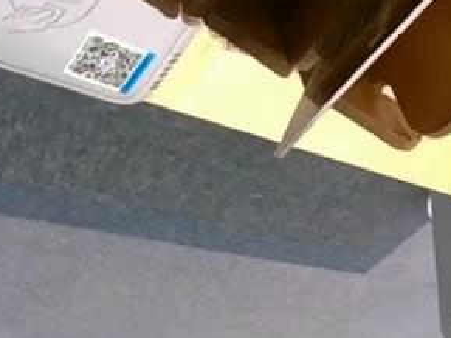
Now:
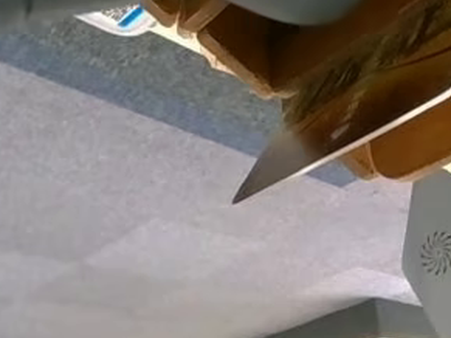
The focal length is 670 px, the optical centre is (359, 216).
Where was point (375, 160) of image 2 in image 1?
[408, 119]
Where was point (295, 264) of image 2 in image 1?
out of view
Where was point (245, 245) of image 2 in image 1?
out of view
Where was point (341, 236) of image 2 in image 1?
[373, 324]
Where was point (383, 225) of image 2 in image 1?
[414, 305]
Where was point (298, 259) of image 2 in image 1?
out of view
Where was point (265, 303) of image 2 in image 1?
out of view
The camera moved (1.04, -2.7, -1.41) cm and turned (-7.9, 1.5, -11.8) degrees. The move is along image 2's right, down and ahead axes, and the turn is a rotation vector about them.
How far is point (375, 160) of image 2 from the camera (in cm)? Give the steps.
In image 1: (408, 119)
Lens distortion: small
Corrected for the turn = (408, 119) rotated by (7.9, -1.5, 11.8) degrees = (421, 34)
Disparity in y = 34 - 160 = -126 px
Pixels from centre = 34 - 216 = -182 px
Depth = (focal length · move down - pixels from centre · move ahead) / disparity = (670 · (-2.7) - (-182) · (-1.41)) / (-126) = (-1809 - 256.62) / (-126) = -2065.62 / (-126) = 16.4 cm
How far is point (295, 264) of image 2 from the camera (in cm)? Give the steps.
In image 1: out of view, so can't triangulate
Estimated depth ≈ 316.4 cm
